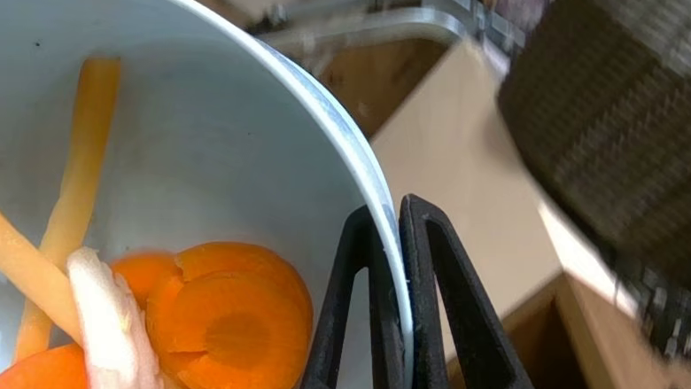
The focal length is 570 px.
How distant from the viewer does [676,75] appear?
0.474 metres

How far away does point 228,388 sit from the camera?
6.07 inches

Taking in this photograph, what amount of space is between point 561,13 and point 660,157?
6.50 inches

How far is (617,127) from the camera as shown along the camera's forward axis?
20.16 inches

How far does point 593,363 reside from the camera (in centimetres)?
38.1

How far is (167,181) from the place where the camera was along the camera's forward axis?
17.3cm

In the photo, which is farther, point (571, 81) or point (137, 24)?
point (571, 81)

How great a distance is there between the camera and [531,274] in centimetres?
49.3

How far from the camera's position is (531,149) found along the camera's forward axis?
580mm

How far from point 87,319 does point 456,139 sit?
2.111ft

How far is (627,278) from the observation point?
19.58 inches

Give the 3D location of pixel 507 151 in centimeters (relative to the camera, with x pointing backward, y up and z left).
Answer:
(-62.2, 4.5, -17.3)

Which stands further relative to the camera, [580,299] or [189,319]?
[580,299]

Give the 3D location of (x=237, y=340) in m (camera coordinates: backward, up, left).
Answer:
(-0.157, -0.041, 0.030)

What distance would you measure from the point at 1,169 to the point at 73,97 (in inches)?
1.07

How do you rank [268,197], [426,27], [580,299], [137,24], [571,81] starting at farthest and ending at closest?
[426,27] → [571,81] → [580,299] → [268,197] → [137,24]

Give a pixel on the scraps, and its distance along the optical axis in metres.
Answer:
[213, 327], 0.158 metres
